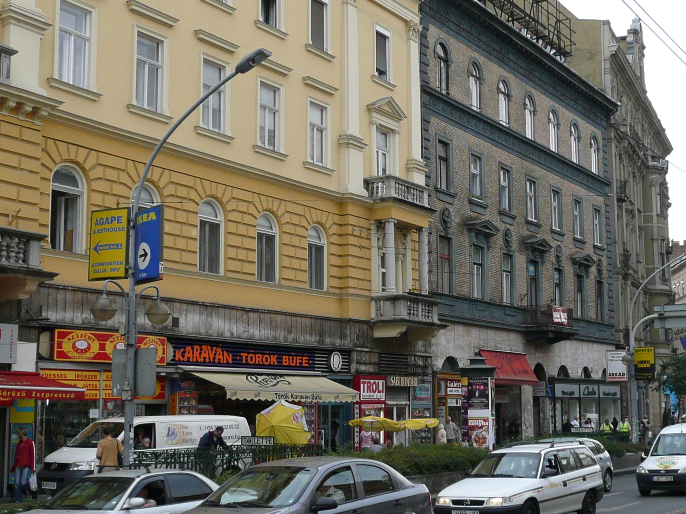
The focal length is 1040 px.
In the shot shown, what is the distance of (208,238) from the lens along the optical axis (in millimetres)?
28707

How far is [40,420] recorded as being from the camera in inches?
923

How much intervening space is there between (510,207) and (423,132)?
7.45 meters

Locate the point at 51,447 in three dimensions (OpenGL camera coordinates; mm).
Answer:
(-6486, -4246, -23738)

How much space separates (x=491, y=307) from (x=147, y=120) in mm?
18947

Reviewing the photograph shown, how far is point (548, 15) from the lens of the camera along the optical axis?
51.8 metres

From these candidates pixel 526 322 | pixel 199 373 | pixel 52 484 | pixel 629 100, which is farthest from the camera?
pixel 629 100

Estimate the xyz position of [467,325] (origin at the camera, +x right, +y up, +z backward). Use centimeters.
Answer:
(476, -263, -3939)

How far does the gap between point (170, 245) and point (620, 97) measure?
128 ft

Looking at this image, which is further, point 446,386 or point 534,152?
point 534,152

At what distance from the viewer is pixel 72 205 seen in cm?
2514

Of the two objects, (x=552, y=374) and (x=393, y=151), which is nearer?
(x=393, y=151)

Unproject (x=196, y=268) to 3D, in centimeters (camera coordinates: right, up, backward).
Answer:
(-384, -29, -2770)

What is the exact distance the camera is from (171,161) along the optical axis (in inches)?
1079

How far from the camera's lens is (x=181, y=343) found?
26.8 meters

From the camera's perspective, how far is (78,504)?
14522 mm

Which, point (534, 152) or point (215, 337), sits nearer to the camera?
point (215, 337)

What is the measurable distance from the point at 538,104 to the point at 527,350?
11514 millimetres

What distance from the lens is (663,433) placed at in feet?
86.6

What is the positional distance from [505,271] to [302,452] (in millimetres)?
20815

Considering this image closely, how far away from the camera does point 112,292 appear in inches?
974

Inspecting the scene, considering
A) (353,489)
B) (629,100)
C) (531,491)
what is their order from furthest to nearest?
(629,100), (531,491), (353,489)

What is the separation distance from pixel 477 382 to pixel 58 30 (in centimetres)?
2042
